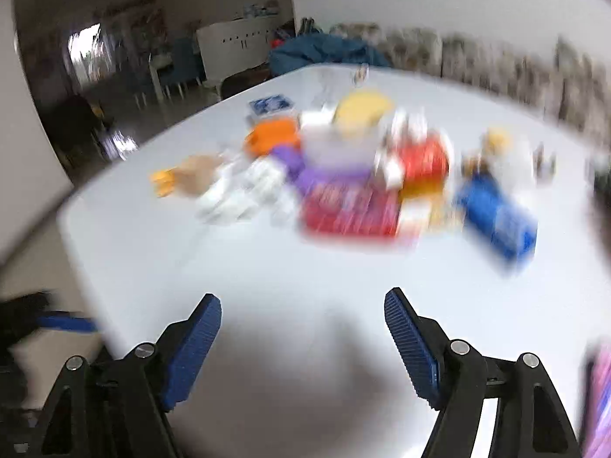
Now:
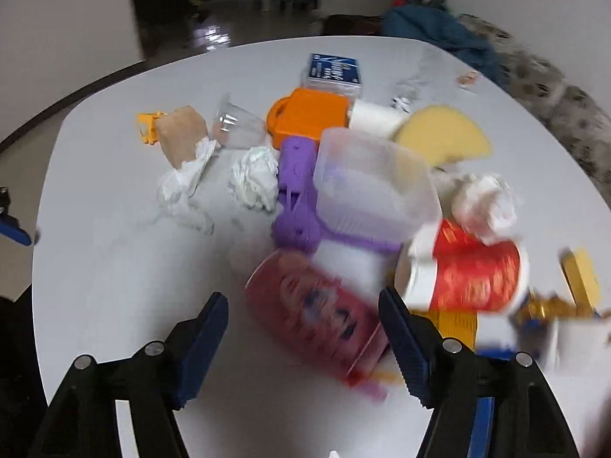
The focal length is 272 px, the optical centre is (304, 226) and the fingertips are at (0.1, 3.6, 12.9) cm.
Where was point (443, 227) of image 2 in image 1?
[388, 151]
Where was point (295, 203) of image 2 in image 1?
[298, 175]
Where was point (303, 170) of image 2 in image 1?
[293, 158]
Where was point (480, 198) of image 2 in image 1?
[400, 126]
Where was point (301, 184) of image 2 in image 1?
[298, 163]
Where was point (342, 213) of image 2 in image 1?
[328, 167]
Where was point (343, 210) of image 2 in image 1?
[328, 166]
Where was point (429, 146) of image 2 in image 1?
[357, 117]
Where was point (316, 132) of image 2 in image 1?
[286, 140]
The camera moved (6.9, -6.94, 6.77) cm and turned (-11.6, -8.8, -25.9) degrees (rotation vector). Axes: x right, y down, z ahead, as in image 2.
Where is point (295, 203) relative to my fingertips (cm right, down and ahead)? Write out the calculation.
Match in image 1: (298, 175)
Lens distortion: small
Corrected for the turn = (298, 175) rotated by (11.6, 8.8, 25.9) degrees = (377, 128)
Disparity in x = 377 - 295 = 82 px
Pixels from centre = 377 - 304 = 73 px
Depth = (focal length * move right - pixels from centre * move ahead) / disparity = (272 * 6.9 - 73 * 6.77) / 82 = (1876.8 - 494.21) / 82 = 1382.59 / 82 = 16.9 cm
Right of the camera = (x - centre x) * depth / focal length = (295 - 304) * 16.9 / 272 = -0.6 cm
Down from the camera = (y - centre y) * depth / focal length = (203 - 226) * 16.9 / 272 = -1.4 cm
Offset = (right, down, depth) - fingertips = (-0.6, -1.4, 16.9) - (0.1, 3.6, 12.9) = (-0.7, -5.0, 4.0) cm
Between the fingers? no
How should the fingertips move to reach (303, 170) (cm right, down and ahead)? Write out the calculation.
Match in image 1: (293, 158)
Lens distortion: small
Corrected for the turn = (293, 158) rotated by (11.6, 8.8, 25.9) degrees = (381, 108)
Disparity in x = 381 - 303 = 78 px
Pixels from centre = 381 - 304 = 77 px
Depth = (focal length * move right - pixels from centre * move ahead) / disparity = (272 * 6.9 - 77 * 6.77) / 78 = (1876.8 - 521.29) / 78 = 1355.51 / 78 = 17.4 cm
Right of the camera = (x - centre x) * depth / focal length = (303 - 304) * 17.4 / 272 = -0.1 cm
Down from the camera = (y - centre y) * depth / focal length = (170 - 226) * 17.4 / 272 = -3.6 cm
Offset = (right, down, depth) - fingertips = (-0.1, -3.6, 17.4) - (0.1, 3.6, 12.9) = (-0.2, -7.2, 4.5) cm
Between the fingers? no
